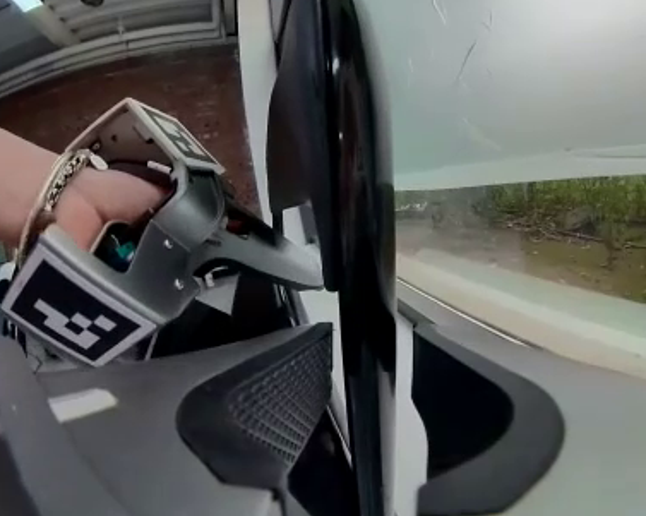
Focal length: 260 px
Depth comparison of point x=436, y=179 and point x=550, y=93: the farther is point x=436, y=179.
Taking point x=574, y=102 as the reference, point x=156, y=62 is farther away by 184.7 centimetres.
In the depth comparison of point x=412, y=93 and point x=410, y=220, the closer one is point x=412, y=93.
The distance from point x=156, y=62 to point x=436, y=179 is 307.4 centimetres.
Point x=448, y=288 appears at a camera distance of 62.6 centimetres.
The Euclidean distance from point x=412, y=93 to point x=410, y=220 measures 35.3 centimetres.
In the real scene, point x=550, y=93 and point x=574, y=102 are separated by 3.9 centimetres, point to point.
